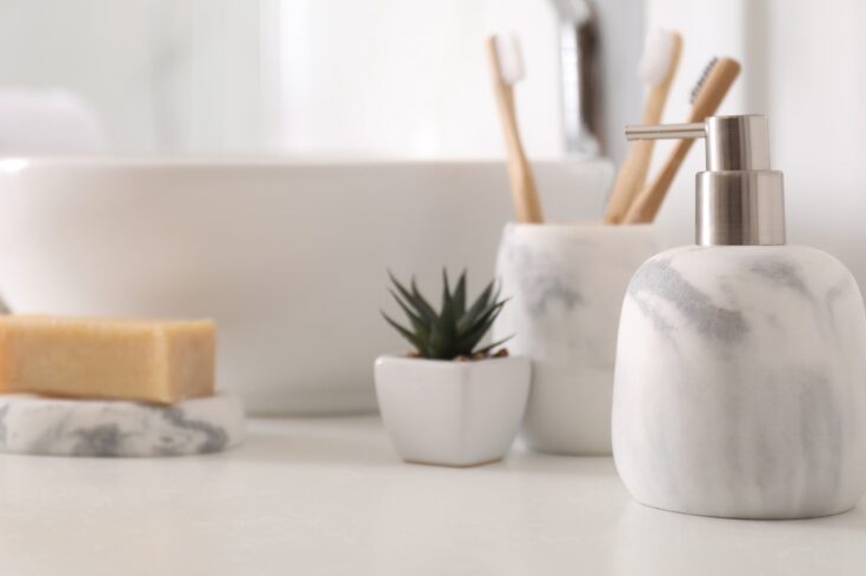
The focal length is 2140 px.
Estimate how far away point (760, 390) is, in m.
0.854
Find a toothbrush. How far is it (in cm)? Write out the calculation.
Position in the image: (653, 113)
Edge pixels: (617, 223), (670, 31)
Size in the image = √((670 − 617)² + (223 − 31)²) = 199 px
True size ≈ 9.7 cm
Distance from the camera = focal length × true size / size in the image = 2140 × 9.7 / 199 = 104.3 cm
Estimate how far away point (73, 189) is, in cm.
109.7
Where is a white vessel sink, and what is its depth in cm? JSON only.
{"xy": [252, 250], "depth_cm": 108.2}
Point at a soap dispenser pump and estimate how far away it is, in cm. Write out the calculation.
Position in the image: (743, 354)
Edge pixels: (720, 119), (757, 516)
Size in the image = √((757 − 720)² + (516 − 119)²) = 399 px
True size ≈ 16.1 cm
Distance from the camera = focal length × true size / size in the image = 2140 × 16.1 / 399 = 86.4 cm
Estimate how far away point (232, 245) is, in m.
1.082
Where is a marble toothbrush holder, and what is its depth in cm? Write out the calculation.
Position in the image: (567, 325)
Edge pixels: (563, 453), (572, 226)
Size in the image = √((572 − 563)² + (453 − 226)²) = 227 px
True size ≈ 10.6 cm
Distance from the camera = focal length × true size / size in the image = 2140 × 10.6 / 227 = 99.9 cm
